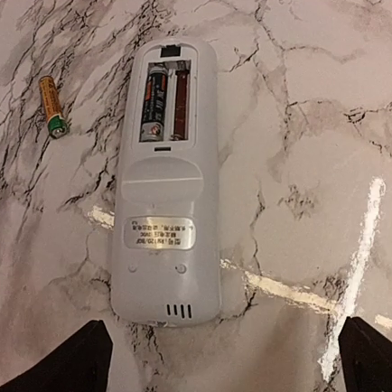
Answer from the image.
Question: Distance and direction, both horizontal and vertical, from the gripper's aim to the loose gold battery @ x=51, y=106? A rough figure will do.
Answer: It needs 95 mm left and 65 mm up.

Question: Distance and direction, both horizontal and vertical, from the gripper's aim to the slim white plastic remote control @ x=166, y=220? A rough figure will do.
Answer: It needs 22 mm left and 27 mm up.

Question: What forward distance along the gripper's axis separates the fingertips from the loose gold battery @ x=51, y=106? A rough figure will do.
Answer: About 87 mm, forward only.

